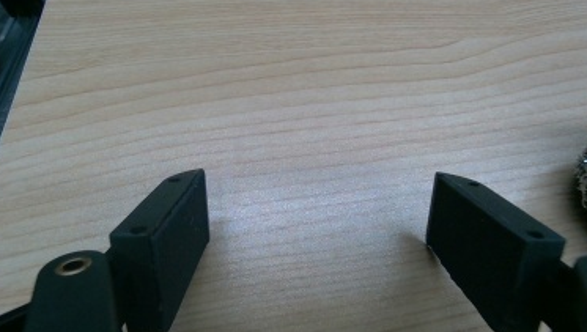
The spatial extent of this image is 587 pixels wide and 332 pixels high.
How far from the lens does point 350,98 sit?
139 mm

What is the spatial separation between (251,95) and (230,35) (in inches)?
1.44

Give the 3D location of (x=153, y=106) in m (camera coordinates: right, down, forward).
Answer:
(-0.055, -0.023, 0.132)

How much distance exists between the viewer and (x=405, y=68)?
148 millimetres

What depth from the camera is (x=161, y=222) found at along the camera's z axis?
6.5cm

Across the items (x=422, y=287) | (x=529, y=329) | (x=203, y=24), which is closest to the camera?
(x=529, y=329)

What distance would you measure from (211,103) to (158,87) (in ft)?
0.078

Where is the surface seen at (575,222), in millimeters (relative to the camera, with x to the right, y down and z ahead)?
(96, 19, 117)

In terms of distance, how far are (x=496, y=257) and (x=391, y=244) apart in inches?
1.66

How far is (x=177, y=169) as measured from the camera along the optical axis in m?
0.120

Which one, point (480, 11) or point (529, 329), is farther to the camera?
point (480, 11)

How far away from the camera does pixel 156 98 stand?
135 mm

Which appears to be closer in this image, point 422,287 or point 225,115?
point 422,287

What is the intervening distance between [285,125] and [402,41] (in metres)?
0.071

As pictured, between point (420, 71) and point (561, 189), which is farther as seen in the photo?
point (420, 71)

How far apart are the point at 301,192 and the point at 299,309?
1.48 inches

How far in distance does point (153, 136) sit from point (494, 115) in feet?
0.438

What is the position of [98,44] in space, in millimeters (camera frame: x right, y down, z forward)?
(-86, -53, 148)

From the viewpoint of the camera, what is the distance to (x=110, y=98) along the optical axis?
133mm

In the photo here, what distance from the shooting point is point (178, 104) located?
0.133m

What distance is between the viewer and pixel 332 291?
0.101 metres

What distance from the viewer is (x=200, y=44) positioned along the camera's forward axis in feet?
0.494

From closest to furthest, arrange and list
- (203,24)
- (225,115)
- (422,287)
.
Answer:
(422,287), (225,115), (203,24)
